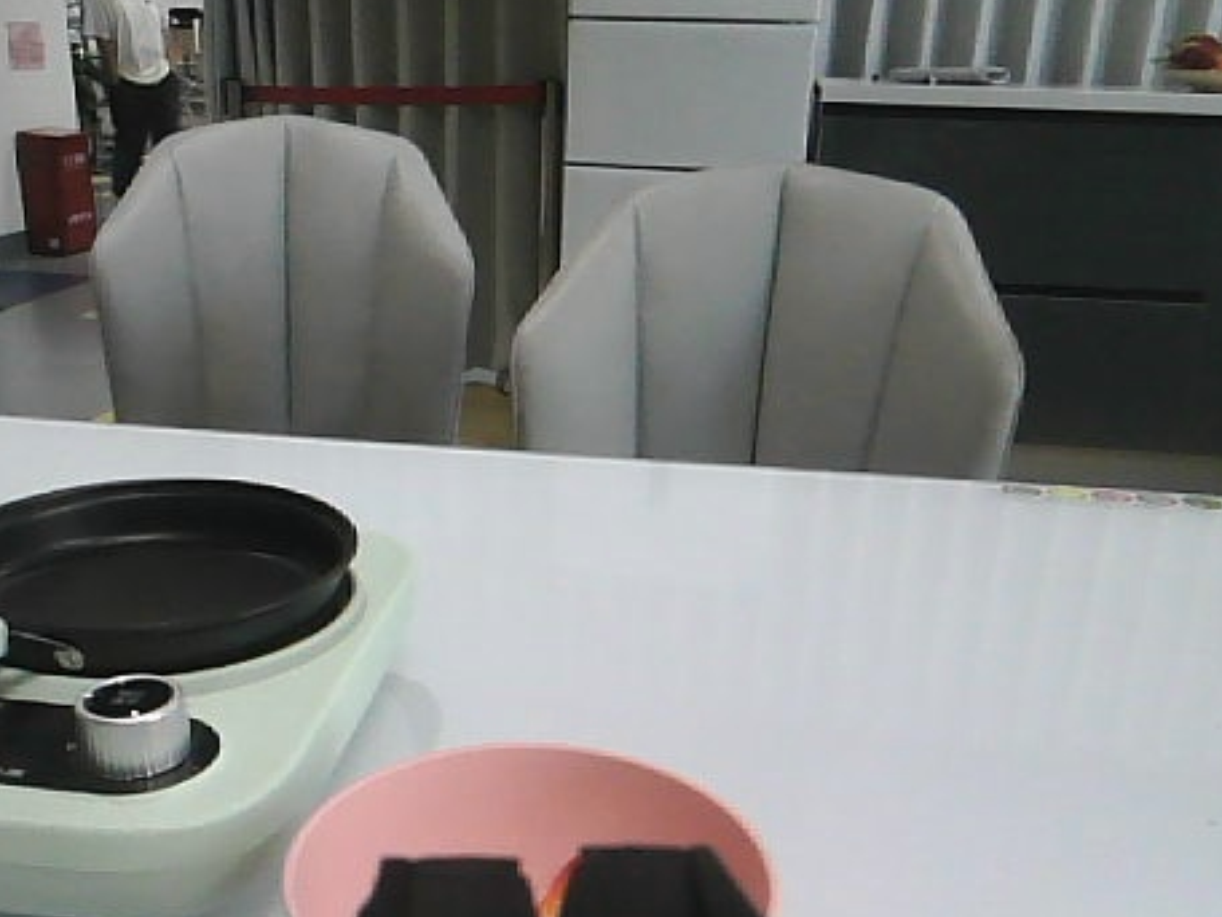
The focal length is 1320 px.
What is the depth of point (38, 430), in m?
0.94
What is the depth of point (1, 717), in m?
0.42
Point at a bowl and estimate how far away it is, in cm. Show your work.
Position in the image: (534, 803)
Opposite edges: (284, 877), (736, 813)
Size in the image = sqrt((736 - 284)^2 + (877 - 813)^2) = 457 px
Physical size ≈ 13.4 cm
Depth = focal length * physical size / size in the image = 1320 * 13.4 / 457 = 38.7 cm
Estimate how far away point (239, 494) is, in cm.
58.5
